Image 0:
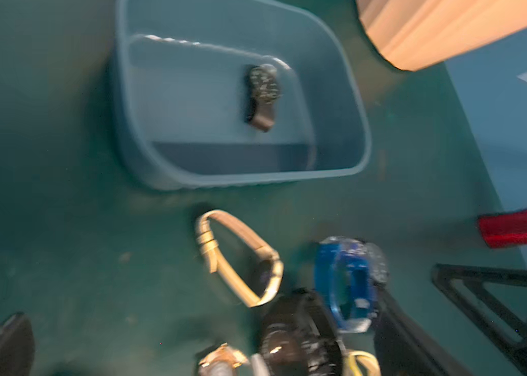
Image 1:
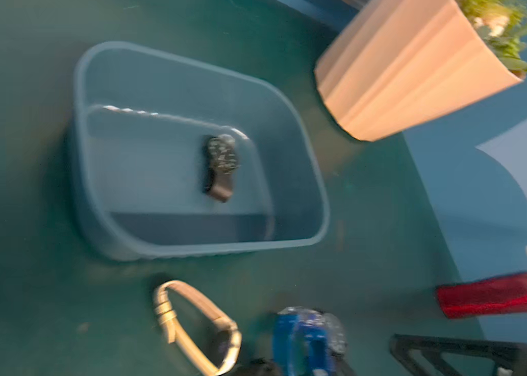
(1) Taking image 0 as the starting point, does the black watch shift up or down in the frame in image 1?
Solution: down
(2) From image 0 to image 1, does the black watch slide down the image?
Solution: yes
